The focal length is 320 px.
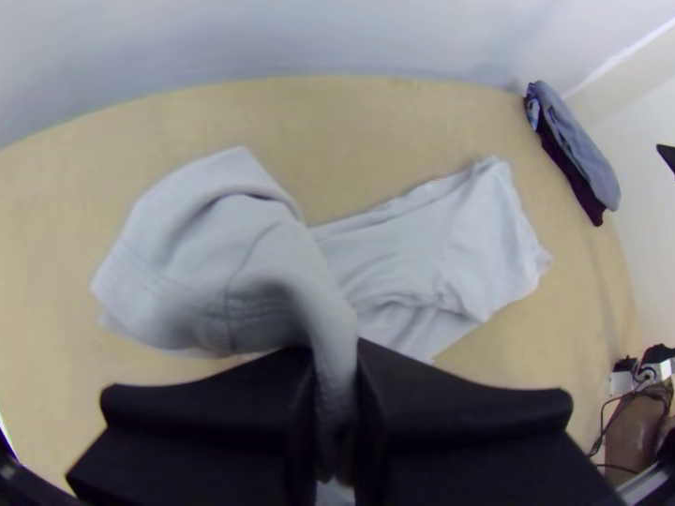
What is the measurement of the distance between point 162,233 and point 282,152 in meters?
0.253

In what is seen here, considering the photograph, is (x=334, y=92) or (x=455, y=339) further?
(x=334, y=92)

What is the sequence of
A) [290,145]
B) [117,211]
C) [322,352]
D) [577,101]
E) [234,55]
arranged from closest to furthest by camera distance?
[322,352] < [117,211] < [290,145] < [234,55] < [577,101]

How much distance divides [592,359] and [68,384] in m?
0.790

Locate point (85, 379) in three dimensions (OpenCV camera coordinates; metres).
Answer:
(-0.223, 0.110, 0.205)

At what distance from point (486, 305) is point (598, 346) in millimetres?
387

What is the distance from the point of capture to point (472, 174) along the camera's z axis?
15.93 inches

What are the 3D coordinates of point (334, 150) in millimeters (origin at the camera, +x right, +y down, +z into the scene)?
(-4, -117, 356)

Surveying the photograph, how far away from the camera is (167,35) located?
285 millimetres

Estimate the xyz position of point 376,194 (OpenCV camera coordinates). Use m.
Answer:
(0.044, -0.066, 0.360)

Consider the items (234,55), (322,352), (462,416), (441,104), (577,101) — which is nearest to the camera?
(462,416)

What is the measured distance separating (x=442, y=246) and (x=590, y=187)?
496 millimetres

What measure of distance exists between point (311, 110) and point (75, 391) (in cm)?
39.4

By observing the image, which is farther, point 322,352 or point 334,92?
point 334,92

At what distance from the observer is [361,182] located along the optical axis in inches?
14.05

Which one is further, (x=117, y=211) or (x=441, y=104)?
(x=441, y=104)

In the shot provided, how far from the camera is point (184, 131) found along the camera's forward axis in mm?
298

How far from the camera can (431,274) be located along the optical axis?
0.341 metres

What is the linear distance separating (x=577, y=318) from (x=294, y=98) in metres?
0.584

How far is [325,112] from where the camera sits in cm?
36.8

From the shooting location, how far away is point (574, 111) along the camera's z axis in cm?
86.2

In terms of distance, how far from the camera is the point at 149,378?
229mm

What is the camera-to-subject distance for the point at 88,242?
0.775ft
